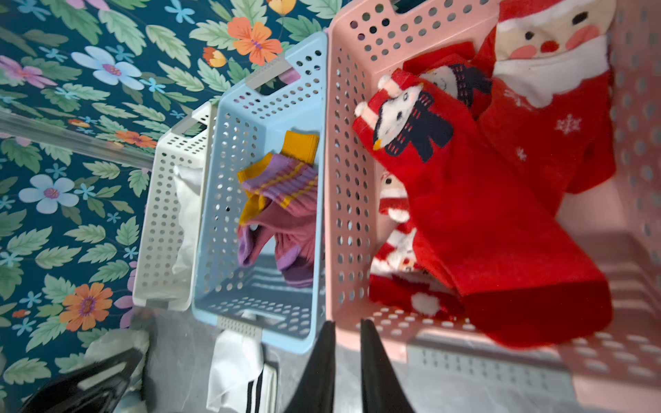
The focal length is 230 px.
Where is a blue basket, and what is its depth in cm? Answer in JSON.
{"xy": [255, 118], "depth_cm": 39.0}
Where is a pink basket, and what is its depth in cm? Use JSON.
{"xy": [602, 370], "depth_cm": 10.6}
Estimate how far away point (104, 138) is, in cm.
60.4
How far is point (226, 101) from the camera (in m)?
0.35
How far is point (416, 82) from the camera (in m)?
0.21
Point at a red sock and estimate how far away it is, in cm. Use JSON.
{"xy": [515, 263], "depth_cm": 15.4}
